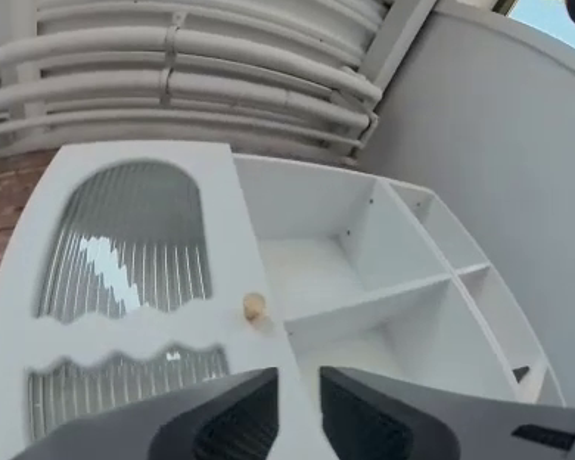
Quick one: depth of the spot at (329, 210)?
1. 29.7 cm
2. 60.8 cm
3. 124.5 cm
2
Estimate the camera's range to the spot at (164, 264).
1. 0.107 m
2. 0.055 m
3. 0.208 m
3
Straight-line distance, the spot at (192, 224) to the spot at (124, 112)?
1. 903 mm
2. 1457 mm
1
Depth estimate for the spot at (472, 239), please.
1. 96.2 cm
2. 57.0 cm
2
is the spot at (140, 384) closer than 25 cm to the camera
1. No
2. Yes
2
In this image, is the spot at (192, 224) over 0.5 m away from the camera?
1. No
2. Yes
1
